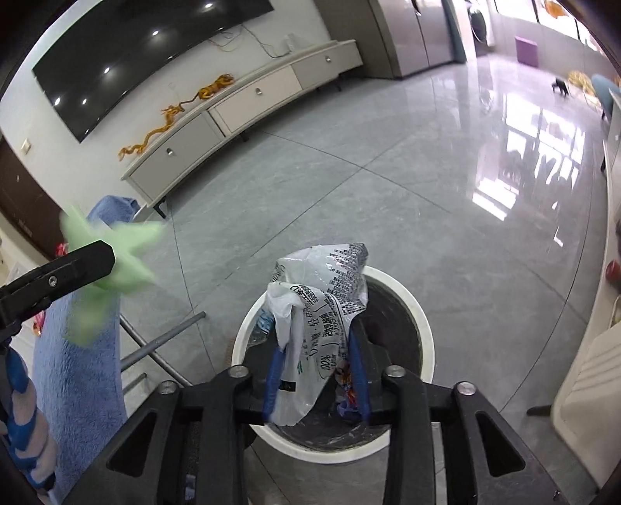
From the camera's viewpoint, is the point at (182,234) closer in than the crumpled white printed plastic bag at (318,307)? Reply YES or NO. NO.
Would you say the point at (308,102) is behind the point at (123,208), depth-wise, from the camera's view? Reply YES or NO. YES.
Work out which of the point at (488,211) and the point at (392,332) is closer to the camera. The point at (392,332).
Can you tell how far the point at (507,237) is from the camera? 0.481 metres.
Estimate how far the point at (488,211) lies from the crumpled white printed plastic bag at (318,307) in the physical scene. 0.677 metres.
